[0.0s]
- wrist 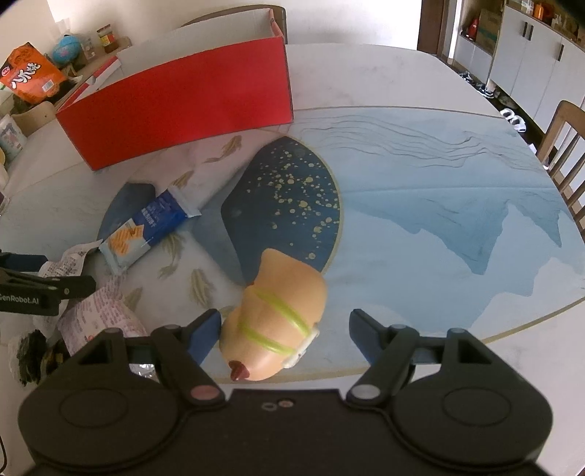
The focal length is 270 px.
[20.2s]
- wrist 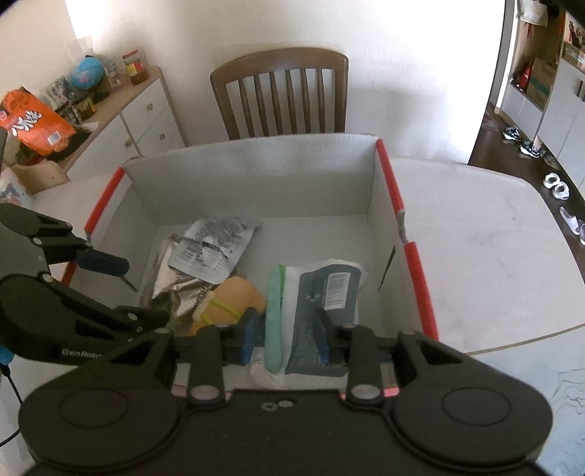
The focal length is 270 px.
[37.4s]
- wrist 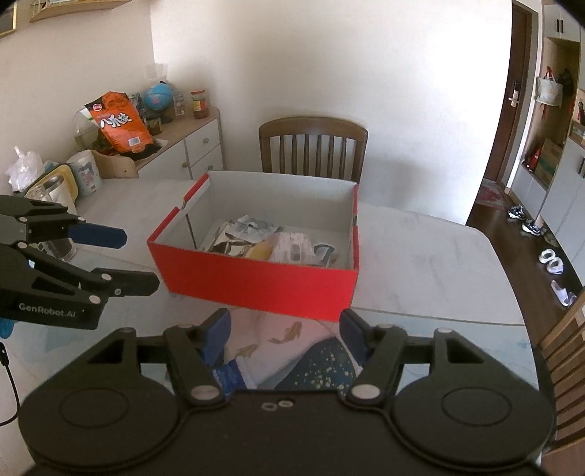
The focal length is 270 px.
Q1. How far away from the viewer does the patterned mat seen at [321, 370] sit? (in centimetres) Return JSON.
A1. {"answer_cm": 31.3}

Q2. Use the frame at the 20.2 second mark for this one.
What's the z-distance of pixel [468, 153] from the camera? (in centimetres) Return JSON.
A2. {"answer_cm": 98.5}

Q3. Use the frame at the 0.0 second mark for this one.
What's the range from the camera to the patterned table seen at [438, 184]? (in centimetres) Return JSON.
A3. {"answer_cm": 22.4}

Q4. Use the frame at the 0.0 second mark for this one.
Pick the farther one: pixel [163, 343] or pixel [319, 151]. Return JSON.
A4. {"answer": "pixel [319, 151]"}

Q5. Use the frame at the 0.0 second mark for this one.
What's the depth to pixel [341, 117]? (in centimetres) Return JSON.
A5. {"answer_cm": 28.6}

